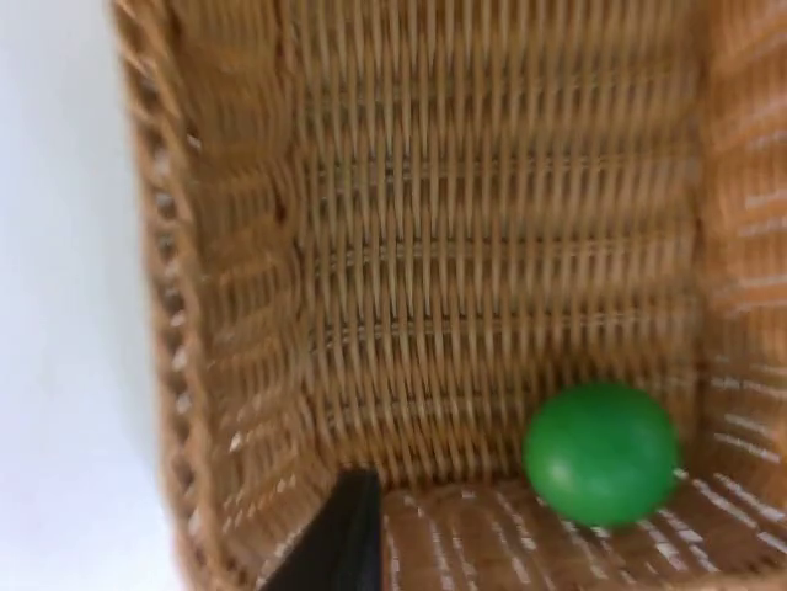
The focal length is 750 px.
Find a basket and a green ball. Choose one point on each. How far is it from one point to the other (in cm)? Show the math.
Basket: pixel (186, 308), depth ≈ 19.7 cm
Green ball: pixel (600, 453), depth ≈ 20.5 cm
Gap across the image ≈ 11.7 cm
Depth gap = 20.5 − 19.7 = 0.8 cm
Total distance = √(gap across the image² + depth gap²) = √(11.7² + 0.8²) = 11.7 cm
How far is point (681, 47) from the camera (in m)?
0.22
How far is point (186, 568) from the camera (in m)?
0.21
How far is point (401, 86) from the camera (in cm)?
22.9
